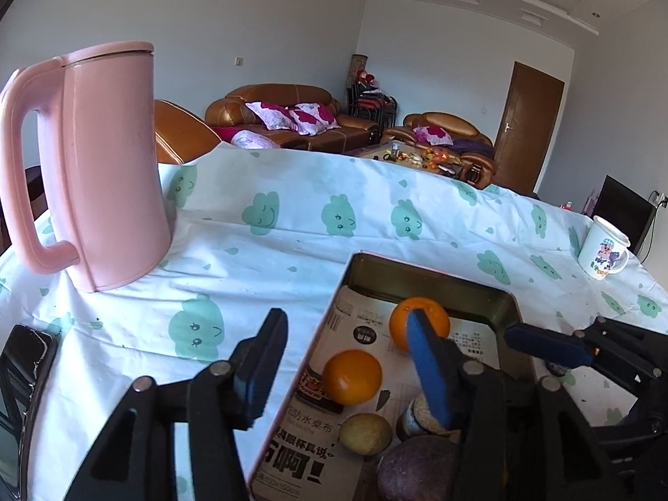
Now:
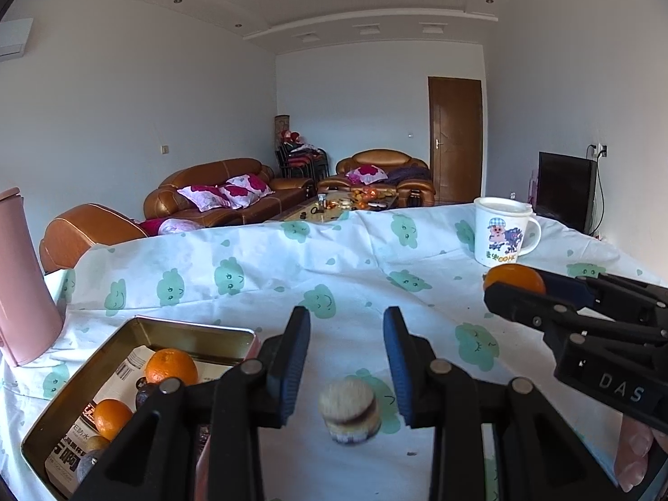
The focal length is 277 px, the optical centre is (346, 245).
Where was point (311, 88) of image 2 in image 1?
[396, 37]
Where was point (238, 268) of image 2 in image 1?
[415, 213]
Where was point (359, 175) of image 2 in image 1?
[427, 134]
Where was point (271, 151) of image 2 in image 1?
[342, 87]
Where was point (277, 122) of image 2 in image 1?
[354, 60]
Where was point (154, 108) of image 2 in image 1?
[236, 19]
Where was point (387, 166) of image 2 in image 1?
[455, 133]
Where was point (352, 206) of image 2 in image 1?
[422, 163]
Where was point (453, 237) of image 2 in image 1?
[567, 239]
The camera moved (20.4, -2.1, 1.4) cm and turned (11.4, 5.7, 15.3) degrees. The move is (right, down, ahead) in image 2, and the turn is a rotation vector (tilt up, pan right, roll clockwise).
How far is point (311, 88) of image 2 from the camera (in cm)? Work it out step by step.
Match in image 1: (396, 37)
Lens distortion: too large to triangulate
Estimated depth ≈ 411.3 cm
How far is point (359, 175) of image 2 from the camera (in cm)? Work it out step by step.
Match in image 1: (427, 134)
Lens distortion: too large to triangulate
Estimated depth ≈ 353.9 cm
